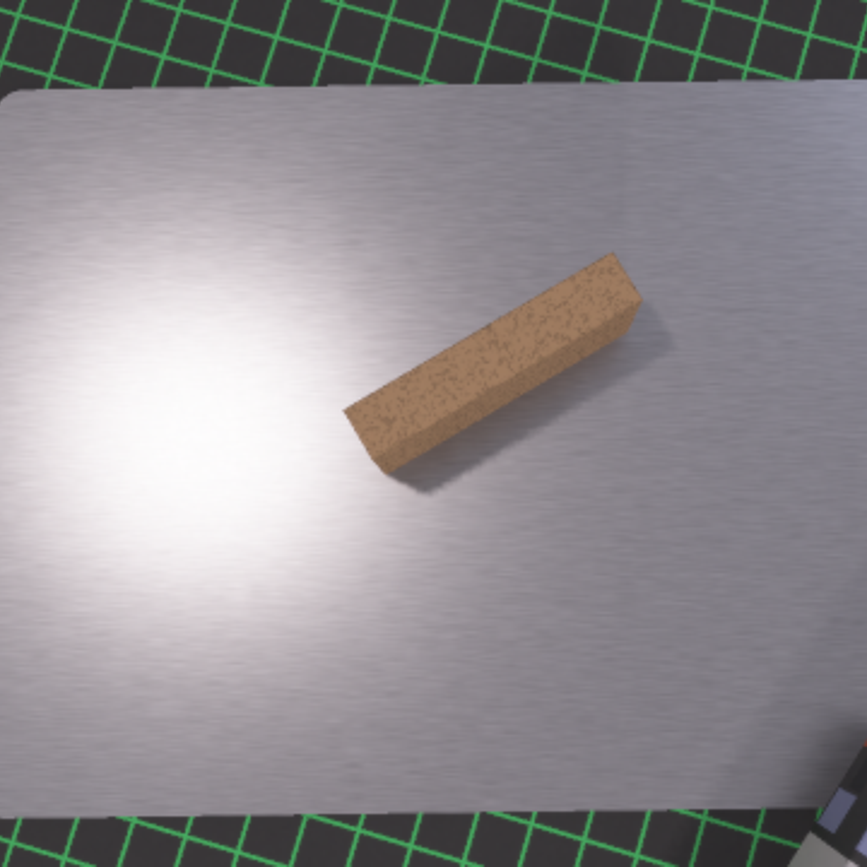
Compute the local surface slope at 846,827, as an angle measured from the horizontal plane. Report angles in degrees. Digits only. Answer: 90
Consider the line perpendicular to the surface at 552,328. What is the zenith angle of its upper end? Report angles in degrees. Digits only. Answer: 0
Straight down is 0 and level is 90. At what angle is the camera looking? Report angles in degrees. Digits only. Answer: 7
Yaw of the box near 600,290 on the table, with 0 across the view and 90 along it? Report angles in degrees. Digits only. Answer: 31
